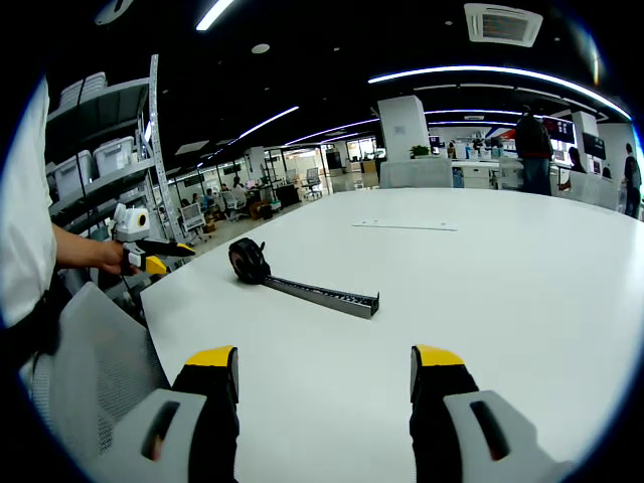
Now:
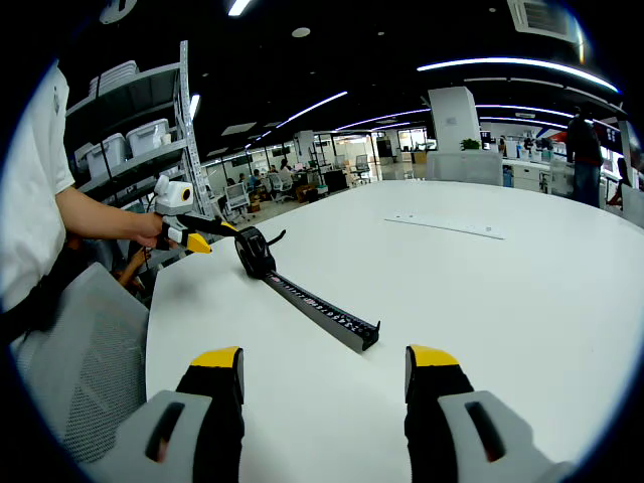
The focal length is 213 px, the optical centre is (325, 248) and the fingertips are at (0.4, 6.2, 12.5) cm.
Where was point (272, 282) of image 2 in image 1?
[272, 284]
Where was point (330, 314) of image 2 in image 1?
[337, 297]
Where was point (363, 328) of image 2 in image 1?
[367, 300]
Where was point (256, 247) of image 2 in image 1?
[254, 255]
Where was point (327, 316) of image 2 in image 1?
[335, 299]
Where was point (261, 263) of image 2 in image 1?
[259, 269]
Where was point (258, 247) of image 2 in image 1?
[256, 255]
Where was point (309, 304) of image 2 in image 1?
[316, 293]
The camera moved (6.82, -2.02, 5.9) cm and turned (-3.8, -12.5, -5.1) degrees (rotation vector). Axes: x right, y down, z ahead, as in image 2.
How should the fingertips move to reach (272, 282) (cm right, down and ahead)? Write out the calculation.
Match in image 1: (272, 284)
Lens distortion: small
With the camera's turn undone = (272, 284) rotated by (3.8, 12.5, 5.1) degrees = (317, 266)
Parallax in x = 317 - 272 = 45 px
Pixels from centre = 317 - 325 = -8 px
Depth = (focal length * move right - pixels from centre * move ahead) / parallax = (213 * 6.82 - (-8) * 5.9) / 45 = (1452.66 - (-47.2)) / 45 = 1499.86 / 45 = 33.3 cm
Right of the camera: about -8.6 cm
Down from the camera: about 5.4 cm
Offset = (right, down, depth) - fingertips = (-8.6, 5.4, 33.3) - (0.4, 6.2, 12.5) = (-9.0, -0.8, 20.8) cm
Between the fingers? no
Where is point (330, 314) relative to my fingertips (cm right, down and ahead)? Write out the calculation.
Match in image 1: (337, 297)
Lens distortion: small
With the camera's turn undone = (337, 297) rotated by (3.8, 12.5, 5.1) degrees = (380, 287)
Parallax in x = 380 - 330 = 50 px
Pixels from centre = 380 - 325 = 55 px
Depth = (focal length * move right - pixels from centre * move ahead) / parallax = (213 * 6.82 - 55 * 5.9) / 50 = (1452.66 - 324.5) / 50 = 1128.16 / 50 = 22.6 cm
Right of the camera: about 0.5 cm
Down from the camera: about 7.2 cm
Offset = (right, down, depth) - fingertips = (0.5, 7.2, 22.6) - (0.4, 6.2, 12.5) = (0.1, 1.0, 10.1) cm
Between the fingers? no
